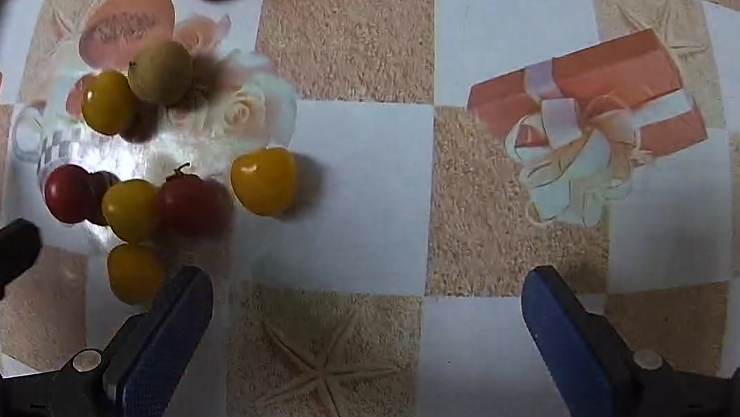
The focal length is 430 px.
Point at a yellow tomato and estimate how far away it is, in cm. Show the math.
Location: (263, 176)
Endpoints: (230, 181), (297, 181)
Apparent span = 297 - 230 = 67 px
Real span ≈ 2.1 cm
Distance = focal length · real span / apparent span = 430 · 2.1 / 67 = 13.5 cm
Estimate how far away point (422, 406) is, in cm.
12.5
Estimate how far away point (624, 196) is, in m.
0.132
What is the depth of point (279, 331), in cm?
13.2
